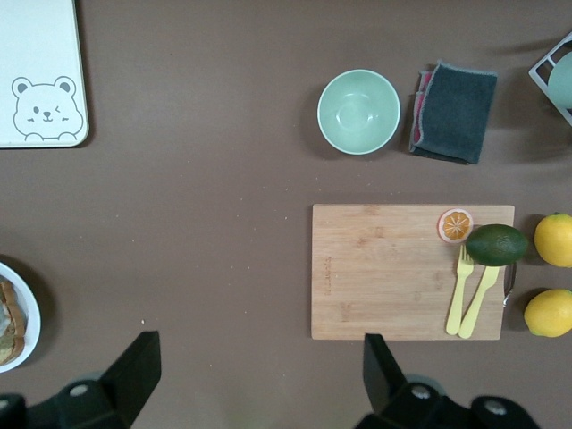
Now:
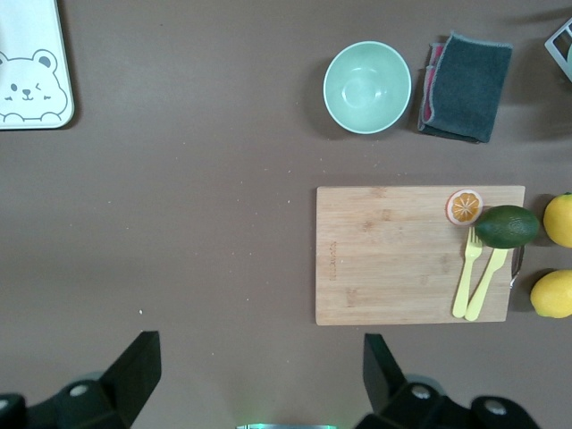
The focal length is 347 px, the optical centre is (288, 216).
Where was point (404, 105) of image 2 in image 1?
[394, 128]
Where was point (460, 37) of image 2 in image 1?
[447, 65]
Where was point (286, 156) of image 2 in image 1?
[283, 175]
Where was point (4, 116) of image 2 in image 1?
[25, 136]
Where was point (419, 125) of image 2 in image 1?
[410, 147]
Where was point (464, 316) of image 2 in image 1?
[457, 334]
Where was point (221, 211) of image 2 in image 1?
[221, 226]
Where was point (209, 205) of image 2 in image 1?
[210, 220]
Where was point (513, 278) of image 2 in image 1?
[506, 296]
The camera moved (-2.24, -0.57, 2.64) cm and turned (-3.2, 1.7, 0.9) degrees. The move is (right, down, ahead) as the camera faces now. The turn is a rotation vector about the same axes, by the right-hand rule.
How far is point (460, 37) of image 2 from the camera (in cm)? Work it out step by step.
Same point in image 1: (447, 65)
Lens distortion: small
Corrected for the turn = (447, 65) rotated by (3.2, -1.7, -0.9) degrees = (436, 41)
Shift in x = 436 - 460 = -24 px
Pixels from centre = 436 - 288 = 148 px
Depth = (focal length * move right - pixels from centre * move ahead) / shift = (347 * (-2.24) - 148 * 2.64) / (-24) = (-777.28 - 390.72) / (-24) = -1168 / (-24) = 48.7 cm
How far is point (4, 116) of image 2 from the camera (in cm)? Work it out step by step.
Same point in image 1: (25, 136)
Lens distortion: small
Corrected for the turn = (25, 136) rotated by (3.2, -1.7, -0.9) degrees = (3, 118)
Shift in y = 118 - 116 = 2 px, too small to triangulate
Estimated depth: about 52.5 cm
